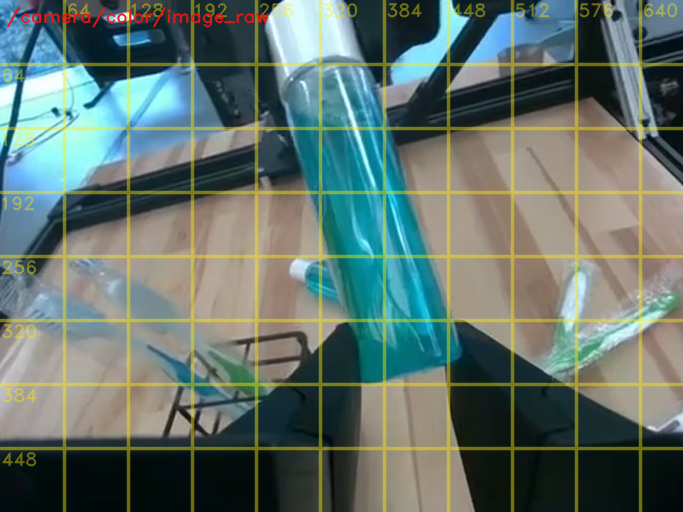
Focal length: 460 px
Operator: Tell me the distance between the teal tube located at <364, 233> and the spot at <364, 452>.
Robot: About 25.6 centimeters.
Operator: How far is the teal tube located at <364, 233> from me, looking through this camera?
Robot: About 8.6 centimeters.
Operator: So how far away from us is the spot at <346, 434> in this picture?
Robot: About 7.3 centimeters.
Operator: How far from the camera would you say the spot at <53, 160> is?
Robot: About 332.0 centimeters.
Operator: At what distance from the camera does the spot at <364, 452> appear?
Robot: About 30.3 centimeters.
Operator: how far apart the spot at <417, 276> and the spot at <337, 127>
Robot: About 3.4 centimeters.
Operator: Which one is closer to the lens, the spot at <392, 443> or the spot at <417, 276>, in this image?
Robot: The spot at <417, 276>.
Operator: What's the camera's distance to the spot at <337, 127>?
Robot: About 9.2 centimeters.
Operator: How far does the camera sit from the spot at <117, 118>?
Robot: About 357.7 centimeters.
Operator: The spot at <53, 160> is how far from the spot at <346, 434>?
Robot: About 388.9 centimeters.
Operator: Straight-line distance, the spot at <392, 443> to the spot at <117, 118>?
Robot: About 388.4 centimeters.
